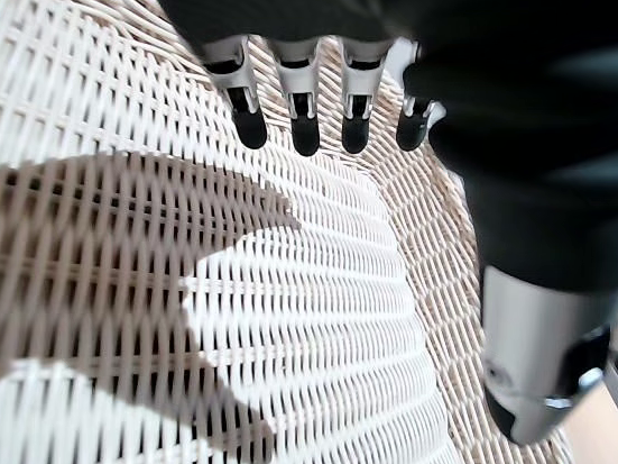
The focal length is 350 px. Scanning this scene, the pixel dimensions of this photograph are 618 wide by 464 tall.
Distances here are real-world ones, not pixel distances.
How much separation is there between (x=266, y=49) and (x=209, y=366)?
168 millimetres

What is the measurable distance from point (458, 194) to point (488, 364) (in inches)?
8.79

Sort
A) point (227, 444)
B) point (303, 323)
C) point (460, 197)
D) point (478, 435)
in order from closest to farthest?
point (227, 444) < point (303, 323) < point (478, 435) < point (460, 197)

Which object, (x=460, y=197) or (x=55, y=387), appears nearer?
(x=55, y=387)

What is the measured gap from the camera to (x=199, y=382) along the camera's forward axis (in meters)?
0.122

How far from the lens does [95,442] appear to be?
0.095 metres

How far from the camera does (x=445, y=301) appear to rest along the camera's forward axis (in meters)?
0.258

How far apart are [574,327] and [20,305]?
0.434ft

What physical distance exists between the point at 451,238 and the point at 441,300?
0.049 meters

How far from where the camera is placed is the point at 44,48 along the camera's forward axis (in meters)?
0.134

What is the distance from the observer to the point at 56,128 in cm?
12.6

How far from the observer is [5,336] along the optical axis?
9.2 cm

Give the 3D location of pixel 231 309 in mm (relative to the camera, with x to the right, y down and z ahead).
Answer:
(-32, 33, 146)

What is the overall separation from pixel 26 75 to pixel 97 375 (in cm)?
10.6

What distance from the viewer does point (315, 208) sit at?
0.225 metres

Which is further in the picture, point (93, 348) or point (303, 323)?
point (303, 323)

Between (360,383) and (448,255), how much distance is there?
133 millimetres

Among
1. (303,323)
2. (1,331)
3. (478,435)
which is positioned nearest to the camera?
(1,331)

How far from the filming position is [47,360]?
96mm

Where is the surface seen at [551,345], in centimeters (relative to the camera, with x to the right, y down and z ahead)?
(4.6, 2.2, 6.6)

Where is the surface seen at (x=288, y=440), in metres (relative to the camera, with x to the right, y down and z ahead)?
(-0.008, 0.084, 0.138)

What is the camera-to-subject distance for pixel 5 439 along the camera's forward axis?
8.3 cm

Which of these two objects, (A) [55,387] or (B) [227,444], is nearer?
(A) [55,387]
